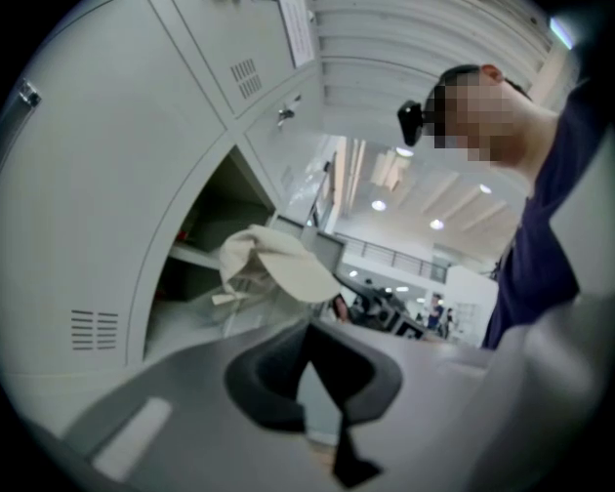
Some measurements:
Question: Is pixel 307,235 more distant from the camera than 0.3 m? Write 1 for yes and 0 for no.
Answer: 1

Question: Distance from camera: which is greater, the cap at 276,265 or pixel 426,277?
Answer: pixel 426,277

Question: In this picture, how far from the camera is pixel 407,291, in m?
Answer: 4.204 m

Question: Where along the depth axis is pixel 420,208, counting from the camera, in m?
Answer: 3.969 m

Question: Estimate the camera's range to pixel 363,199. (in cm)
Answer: 505.8 cm

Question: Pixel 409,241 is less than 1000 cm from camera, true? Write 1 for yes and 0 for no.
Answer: 1

